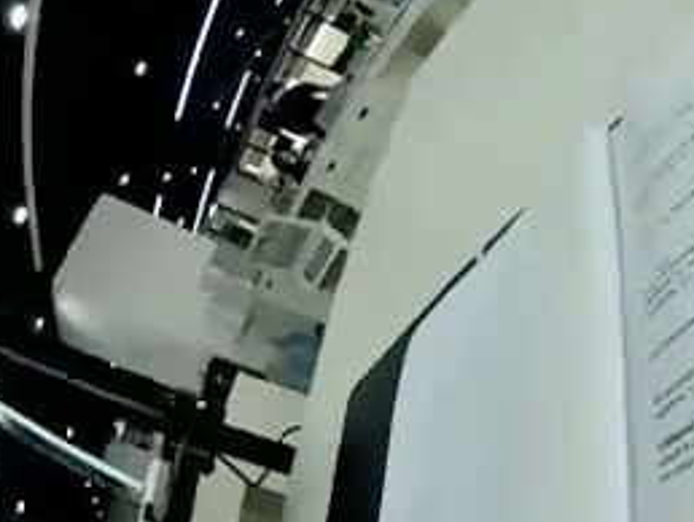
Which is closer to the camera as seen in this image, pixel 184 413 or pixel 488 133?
pixel 488 133

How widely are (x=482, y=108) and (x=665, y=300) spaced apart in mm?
336

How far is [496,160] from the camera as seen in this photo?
1.122 ft

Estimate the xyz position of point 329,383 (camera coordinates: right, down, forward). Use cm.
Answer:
(-1.8, 11.5, 53.6)

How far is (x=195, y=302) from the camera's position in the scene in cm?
436.4

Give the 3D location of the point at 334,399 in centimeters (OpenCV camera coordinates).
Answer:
(-1.2, 11.8, 48.2)

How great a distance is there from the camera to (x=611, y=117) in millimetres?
223

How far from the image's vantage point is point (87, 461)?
42.8 cm

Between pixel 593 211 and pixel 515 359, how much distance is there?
0.060 m

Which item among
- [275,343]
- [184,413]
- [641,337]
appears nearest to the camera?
[641,337]

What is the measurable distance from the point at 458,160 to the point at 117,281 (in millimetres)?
4382

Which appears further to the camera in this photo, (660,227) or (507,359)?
(507,359)

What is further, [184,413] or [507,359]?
[184,413]

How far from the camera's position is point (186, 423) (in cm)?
56.7

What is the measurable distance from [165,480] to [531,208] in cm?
37.1

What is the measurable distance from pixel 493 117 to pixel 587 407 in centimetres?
30.0

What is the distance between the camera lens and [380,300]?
1.532ft

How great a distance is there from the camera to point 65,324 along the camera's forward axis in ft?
14.894

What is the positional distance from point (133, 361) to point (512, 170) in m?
4.884

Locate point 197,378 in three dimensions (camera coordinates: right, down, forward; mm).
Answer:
(-1285, 910, 4611)

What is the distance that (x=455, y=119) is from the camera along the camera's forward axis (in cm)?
50.6

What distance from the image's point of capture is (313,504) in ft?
1.388

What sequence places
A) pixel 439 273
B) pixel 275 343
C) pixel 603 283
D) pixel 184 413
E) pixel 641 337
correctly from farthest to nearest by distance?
pixel 275 343 → pixel 184 413 → pixel 439 273 → pixel 603 283 → pixel 641 337
